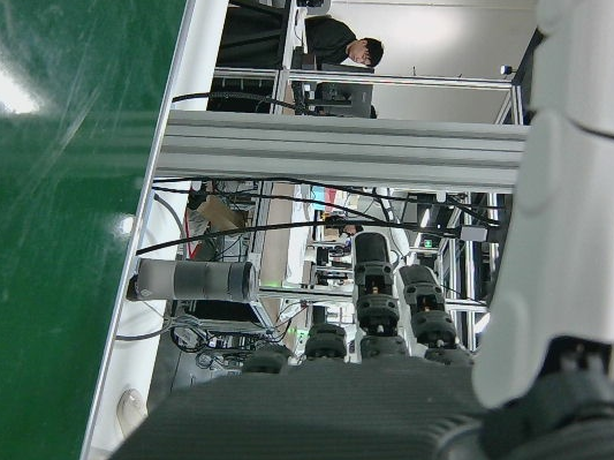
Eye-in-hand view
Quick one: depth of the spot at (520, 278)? 90 millimeters
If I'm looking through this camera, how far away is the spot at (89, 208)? 271 millimeters
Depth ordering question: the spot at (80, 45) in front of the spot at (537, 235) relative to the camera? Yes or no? No
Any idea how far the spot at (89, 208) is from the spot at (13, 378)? 88 millimeters
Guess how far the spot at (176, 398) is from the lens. 111 millimeters
